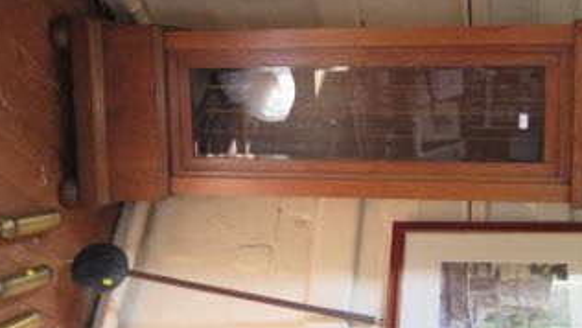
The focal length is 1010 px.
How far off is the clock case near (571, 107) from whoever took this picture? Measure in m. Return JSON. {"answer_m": 2.56}
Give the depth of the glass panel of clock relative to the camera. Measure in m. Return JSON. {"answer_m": 2.72}
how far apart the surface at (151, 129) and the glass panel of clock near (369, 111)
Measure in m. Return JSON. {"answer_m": 0.59}
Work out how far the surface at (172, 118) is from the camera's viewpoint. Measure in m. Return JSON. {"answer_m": 2.72}
